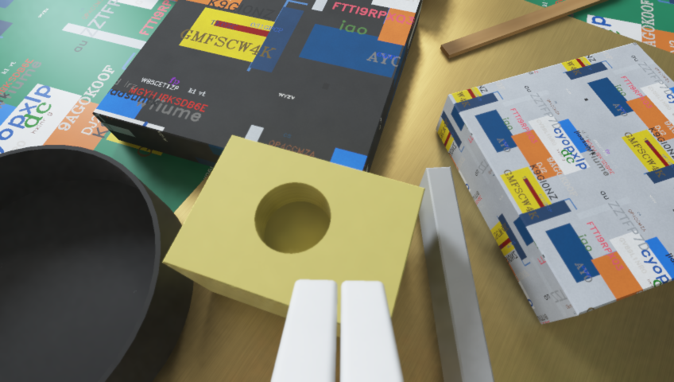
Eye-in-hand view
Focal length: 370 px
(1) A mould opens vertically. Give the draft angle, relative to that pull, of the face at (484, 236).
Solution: around 90 deg
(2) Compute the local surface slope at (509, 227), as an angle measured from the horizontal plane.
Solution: around 90 deg
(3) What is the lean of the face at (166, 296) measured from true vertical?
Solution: around 0 deg
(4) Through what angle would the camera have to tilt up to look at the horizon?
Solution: around 64 deg
